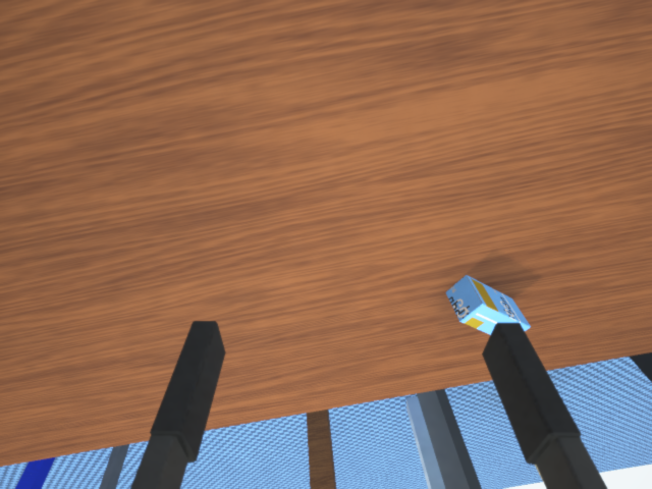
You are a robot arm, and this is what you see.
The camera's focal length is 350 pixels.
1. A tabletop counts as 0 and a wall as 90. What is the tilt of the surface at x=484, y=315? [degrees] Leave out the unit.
0
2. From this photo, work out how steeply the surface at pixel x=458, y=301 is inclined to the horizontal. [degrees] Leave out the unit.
90
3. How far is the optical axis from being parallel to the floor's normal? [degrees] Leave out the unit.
40
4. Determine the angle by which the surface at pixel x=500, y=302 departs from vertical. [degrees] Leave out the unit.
0
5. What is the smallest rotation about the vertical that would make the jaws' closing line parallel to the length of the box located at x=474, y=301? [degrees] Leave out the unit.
33
